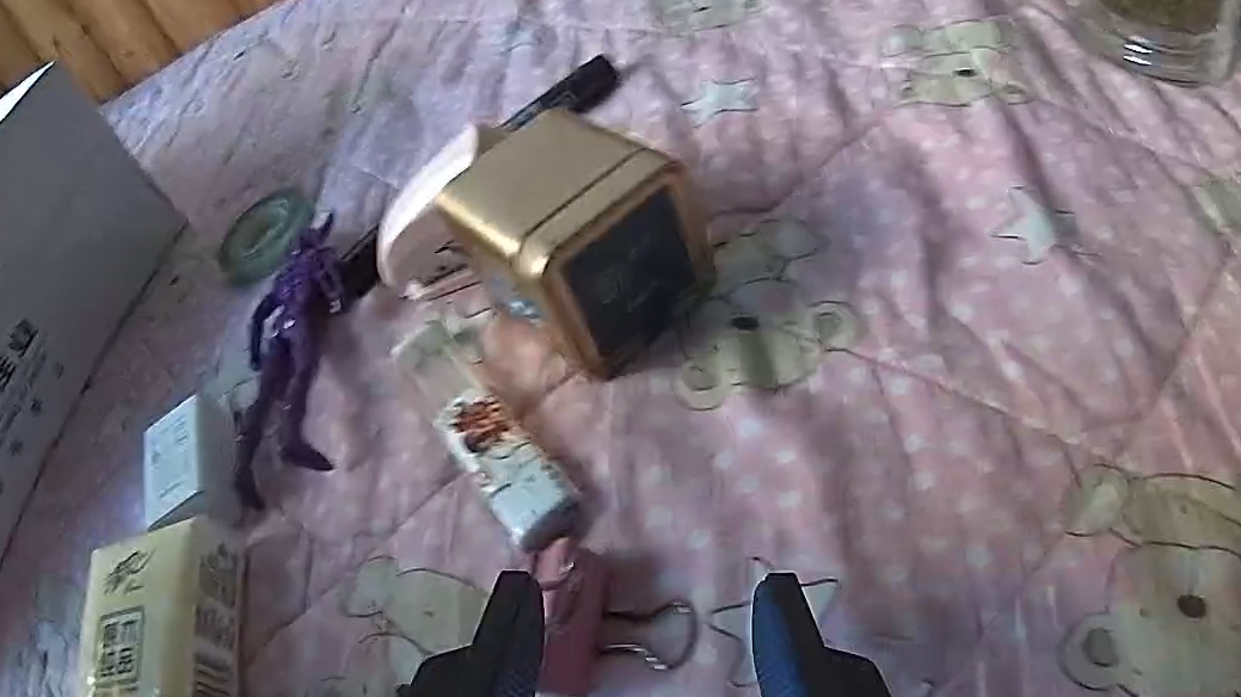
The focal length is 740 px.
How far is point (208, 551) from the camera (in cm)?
17.7
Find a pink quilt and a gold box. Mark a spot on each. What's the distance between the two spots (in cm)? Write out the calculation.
Pink quilt: pixel (1172, 430), depth ~ 13.8 cm
Gold box: pixel (582, 230), depth ~ 16.0 cm
Difference in the image plane ~ 14.3 cm
Depth difference = 16.0 - 13.8 = 2.2 cm
Total distance = sqrt(difference in the image plane**2 + depth difference**2) = sqrt(14.3**2 + 2.2**2) = 14.5 cm
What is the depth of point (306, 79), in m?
0.382
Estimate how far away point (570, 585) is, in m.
0.155
